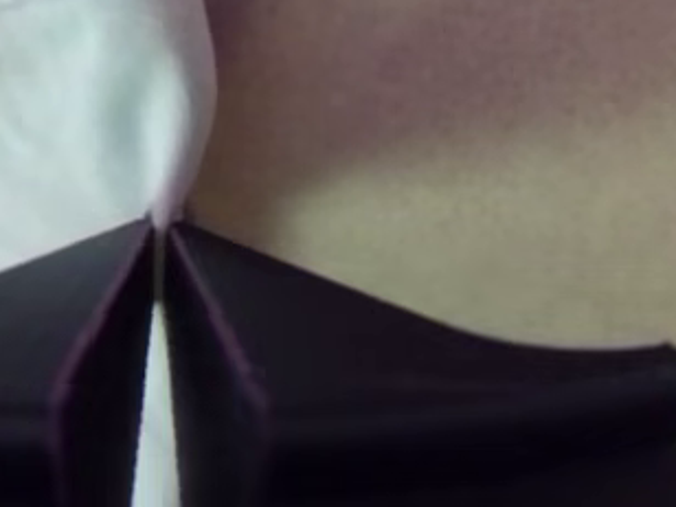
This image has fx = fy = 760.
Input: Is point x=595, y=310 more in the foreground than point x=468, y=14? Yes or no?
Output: No
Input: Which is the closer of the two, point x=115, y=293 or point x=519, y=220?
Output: Point x=115, y=293
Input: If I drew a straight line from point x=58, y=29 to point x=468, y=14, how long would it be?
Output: Approximately 5.7 cm
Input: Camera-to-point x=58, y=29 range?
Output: Approximately 9.5 cm
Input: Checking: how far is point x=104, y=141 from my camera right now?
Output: Approximately 10.6 cm
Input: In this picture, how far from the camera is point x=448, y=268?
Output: Approximately 12.3 cm
